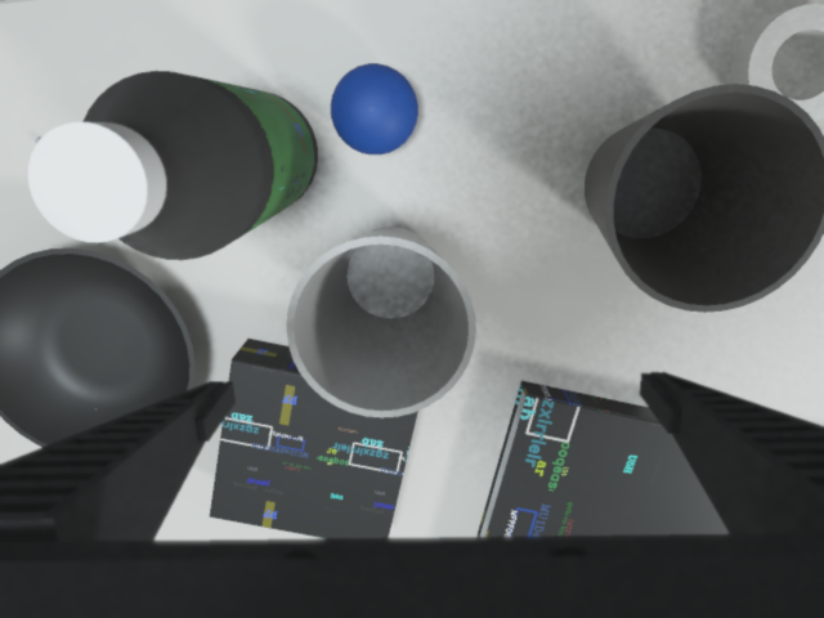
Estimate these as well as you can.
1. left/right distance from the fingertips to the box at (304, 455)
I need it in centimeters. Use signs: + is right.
-6.9
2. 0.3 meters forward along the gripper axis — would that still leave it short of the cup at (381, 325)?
Nope.
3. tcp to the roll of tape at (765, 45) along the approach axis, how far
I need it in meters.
0.187
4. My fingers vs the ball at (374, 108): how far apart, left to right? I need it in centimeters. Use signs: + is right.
-2.8
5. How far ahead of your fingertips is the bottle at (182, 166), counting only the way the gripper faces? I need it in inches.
1.6
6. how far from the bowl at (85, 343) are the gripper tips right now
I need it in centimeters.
28.2
